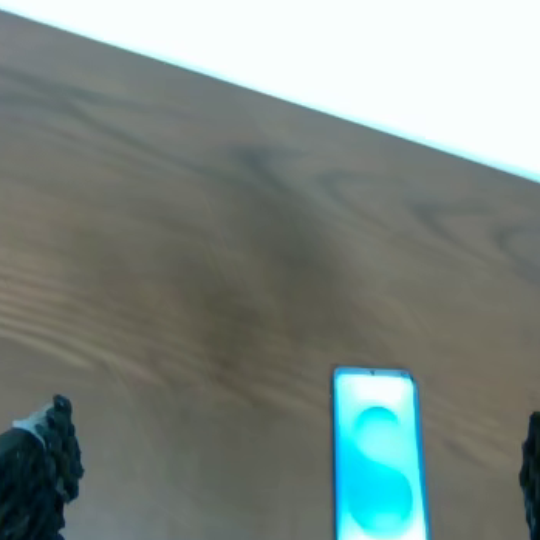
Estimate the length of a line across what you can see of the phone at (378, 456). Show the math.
Real size ≈ 7.4 cm
Endpoints: (335, 457), (422, 456)
Size in pixels = √((422 − 335)² + (457 − 456)²) = 87 px
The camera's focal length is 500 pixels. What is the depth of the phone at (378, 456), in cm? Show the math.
Distance from the camera = focal length × real size / size in pixels = 500 × 7.4 / 87 = 42.5 cm
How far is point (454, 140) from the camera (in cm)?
59.0
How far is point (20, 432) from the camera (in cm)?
8.4
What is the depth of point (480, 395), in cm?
46.4
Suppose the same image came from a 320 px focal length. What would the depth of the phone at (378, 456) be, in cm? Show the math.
Distance from the camera = focal length × real size / size in pixels = 320 × 7.4 / 87 = 27.2 cm
